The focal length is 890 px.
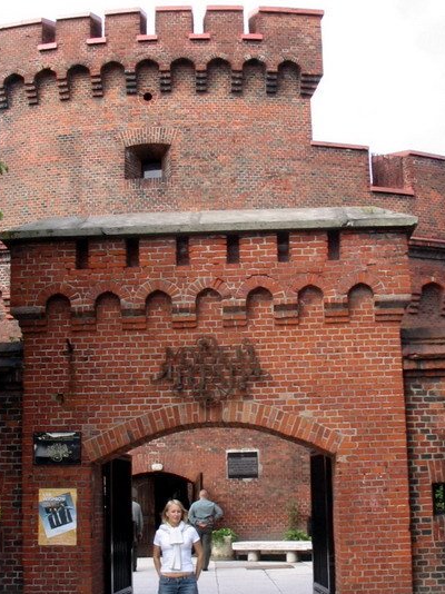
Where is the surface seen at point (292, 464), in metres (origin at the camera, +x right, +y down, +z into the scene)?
(1.57, 3.79, 20.06)

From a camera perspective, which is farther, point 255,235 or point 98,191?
point 98,191

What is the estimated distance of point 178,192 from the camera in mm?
19846

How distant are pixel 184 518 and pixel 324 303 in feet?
10.4

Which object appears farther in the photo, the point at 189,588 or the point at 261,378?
the point at 261,378

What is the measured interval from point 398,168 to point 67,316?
11870 mm

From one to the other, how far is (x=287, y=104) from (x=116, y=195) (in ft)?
14.4

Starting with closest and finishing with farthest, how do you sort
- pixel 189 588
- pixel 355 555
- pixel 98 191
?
pixel 189 588 < pixel 355 555 < pixel 98 191

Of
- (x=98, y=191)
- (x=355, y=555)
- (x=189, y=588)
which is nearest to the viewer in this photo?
(x=189, y=588)

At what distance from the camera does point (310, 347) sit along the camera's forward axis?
1079 cm

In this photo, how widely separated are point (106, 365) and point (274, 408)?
83.2 inches

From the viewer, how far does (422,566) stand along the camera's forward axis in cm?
1031

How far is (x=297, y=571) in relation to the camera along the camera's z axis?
17458mm

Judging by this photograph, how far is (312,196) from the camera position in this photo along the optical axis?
19727 millimetres

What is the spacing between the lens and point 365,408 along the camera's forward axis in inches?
417

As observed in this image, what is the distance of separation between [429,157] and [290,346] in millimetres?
11206

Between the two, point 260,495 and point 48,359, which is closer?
point 48,359

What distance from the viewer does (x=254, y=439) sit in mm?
20206

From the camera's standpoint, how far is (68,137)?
20.4 m

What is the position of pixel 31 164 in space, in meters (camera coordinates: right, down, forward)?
(-4.30, -2.99, 20.46)

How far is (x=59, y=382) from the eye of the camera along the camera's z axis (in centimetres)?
1090

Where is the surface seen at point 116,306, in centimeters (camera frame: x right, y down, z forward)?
(-131, 12, 1109)

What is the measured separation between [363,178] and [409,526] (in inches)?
437
